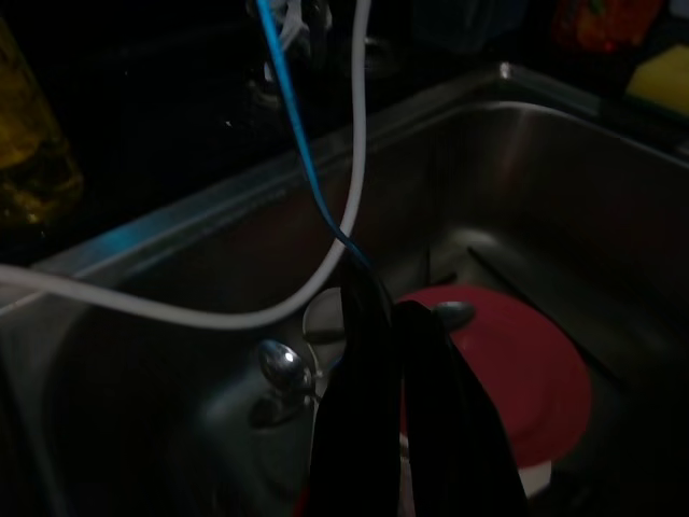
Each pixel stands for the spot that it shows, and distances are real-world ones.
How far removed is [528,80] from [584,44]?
7.5 centimetres

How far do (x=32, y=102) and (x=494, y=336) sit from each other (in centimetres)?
39.8

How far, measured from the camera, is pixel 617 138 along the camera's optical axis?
0.37 m

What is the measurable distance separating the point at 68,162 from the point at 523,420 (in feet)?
1.27

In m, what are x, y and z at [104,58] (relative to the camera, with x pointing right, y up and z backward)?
(-0.179, 0.146, -0.318)

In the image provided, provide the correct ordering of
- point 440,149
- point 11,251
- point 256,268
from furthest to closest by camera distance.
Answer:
point 440,149, point 256,268, point 11,251

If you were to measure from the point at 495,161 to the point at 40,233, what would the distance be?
1.283ft

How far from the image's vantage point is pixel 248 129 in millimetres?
331

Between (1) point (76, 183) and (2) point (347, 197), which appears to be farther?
(2) point (347, 197)

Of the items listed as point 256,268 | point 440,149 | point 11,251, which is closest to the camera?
point 11,251

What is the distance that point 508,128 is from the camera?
0.42 metres

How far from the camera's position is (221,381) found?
14.65 inches

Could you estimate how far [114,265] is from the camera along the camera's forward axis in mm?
248

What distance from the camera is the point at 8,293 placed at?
22.6 cm

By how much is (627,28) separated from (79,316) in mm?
525

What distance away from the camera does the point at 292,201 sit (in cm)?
31.3

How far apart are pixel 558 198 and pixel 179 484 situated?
42.3 cm

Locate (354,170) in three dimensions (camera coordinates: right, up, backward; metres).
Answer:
(0.004, 0.065, -0.327)

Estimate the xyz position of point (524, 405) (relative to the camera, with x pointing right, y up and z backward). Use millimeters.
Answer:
(150, -126, -376)

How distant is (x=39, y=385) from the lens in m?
0.23

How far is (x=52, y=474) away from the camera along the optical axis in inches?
8.32

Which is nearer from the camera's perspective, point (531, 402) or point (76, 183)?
point (76, 183)
